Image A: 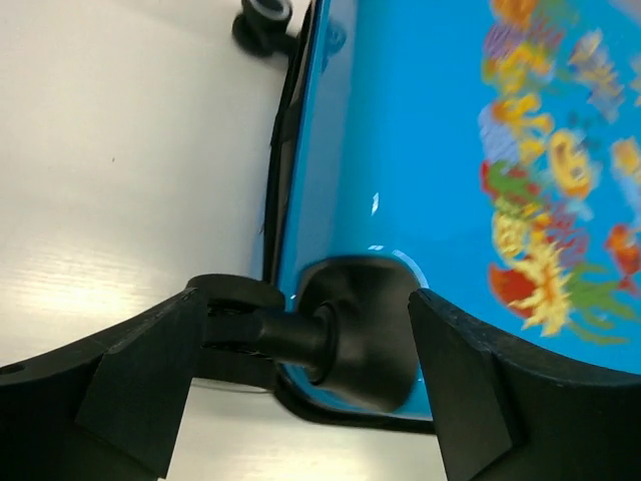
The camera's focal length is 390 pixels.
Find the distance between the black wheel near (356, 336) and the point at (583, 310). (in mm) 164mm
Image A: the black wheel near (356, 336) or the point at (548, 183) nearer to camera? The black wheel near (356, 336)
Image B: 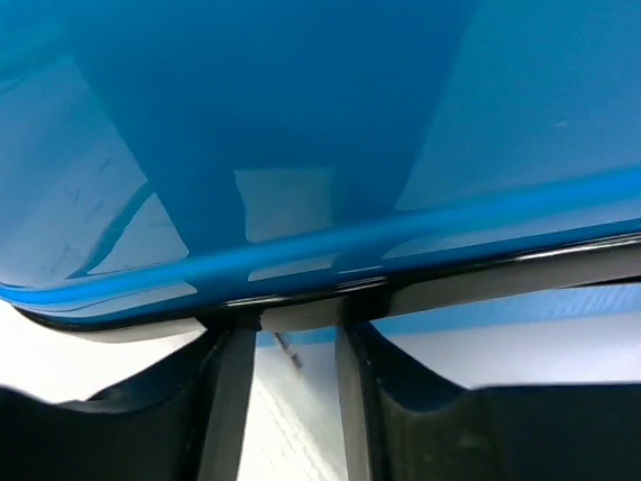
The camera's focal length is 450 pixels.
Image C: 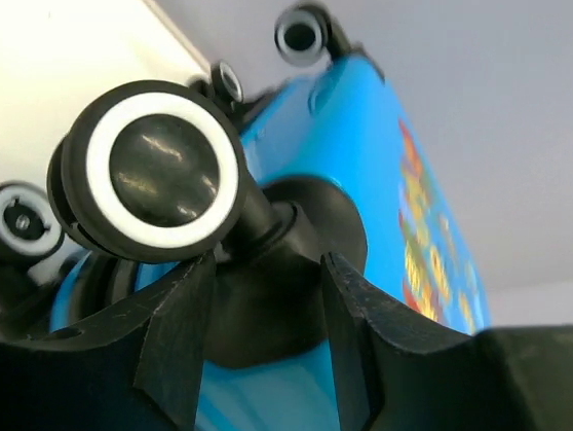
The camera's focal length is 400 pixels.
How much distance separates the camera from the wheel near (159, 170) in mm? 113mm
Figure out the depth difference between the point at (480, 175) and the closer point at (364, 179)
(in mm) 455mm
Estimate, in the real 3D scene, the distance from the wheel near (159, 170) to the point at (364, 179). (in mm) 147mm
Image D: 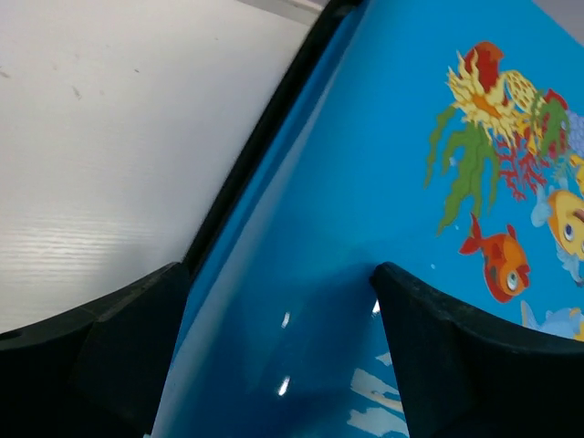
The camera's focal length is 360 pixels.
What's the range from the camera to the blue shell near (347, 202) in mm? 152mm
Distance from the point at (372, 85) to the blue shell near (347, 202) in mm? 60mm
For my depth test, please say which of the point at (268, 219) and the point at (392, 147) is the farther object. The point at (392, 147)
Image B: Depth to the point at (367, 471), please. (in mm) 79mm
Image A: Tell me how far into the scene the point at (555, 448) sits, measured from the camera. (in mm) 61mm
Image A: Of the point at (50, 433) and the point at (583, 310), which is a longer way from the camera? The point at (583, 310)
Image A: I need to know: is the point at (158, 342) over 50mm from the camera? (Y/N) Y
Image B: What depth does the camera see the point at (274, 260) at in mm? 96mm
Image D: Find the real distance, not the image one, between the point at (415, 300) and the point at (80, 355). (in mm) 83mm
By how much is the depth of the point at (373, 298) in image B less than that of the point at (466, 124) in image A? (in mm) 127mm
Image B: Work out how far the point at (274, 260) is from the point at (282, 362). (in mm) 144mm
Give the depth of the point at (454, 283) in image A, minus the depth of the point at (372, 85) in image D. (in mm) 38mm
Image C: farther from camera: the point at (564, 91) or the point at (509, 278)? The point at (509, 278)
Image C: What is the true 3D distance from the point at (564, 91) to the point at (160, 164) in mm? 632mm
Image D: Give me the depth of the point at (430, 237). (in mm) 169mm
